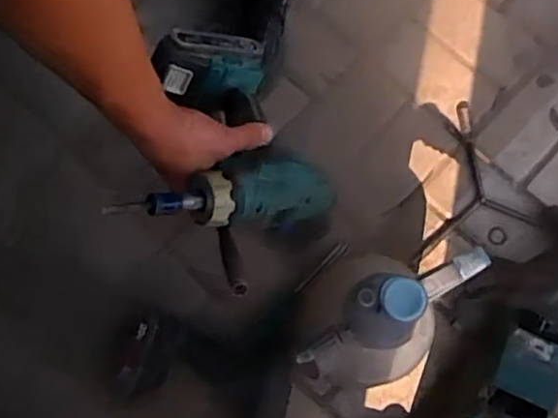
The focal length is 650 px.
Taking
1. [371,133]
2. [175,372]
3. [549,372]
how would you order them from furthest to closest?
[371,133] > [175,372] > [549,372]

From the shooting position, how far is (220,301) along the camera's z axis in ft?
2.828

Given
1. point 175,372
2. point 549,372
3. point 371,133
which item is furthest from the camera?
point 371,133

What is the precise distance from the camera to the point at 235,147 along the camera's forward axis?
1.829 feet

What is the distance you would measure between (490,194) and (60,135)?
0.607 metres

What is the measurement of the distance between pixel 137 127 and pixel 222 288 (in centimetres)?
41.7

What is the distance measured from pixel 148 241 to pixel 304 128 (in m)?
0.269

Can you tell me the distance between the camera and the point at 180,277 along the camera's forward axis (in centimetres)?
86.8

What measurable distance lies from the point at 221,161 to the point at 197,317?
359mm

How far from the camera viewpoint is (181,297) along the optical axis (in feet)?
2.825

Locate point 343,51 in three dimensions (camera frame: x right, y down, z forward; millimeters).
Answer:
(97, -236, 972)

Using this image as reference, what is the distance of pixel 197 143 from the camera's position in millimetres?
534

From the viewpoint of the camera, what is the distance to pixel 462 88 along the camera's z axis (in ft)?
3.103

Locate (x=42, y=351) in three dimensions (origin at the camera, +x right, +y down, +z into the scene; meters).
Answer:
(-0.312, 0.188, 0.869)

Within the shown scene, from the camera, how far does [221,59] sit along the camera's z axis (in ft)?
2.059

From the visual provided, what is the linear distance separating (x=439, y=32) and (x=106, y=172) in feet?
1.758

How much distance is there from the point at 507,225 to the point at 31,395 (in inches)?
26.38

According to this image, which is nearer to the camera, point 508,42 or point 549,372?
point 549,372

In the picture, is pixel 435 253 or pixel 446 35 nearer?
pixel 435 253

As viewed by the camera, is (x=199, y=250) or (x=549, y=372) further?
(x=199, y=250)

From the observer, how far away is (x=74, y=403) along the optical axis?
0.858m

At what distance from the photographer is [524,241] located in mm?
880

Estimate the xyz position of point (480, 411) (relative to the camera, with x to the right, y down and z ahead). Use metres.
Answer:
(0.226, 0.227, 0.729)
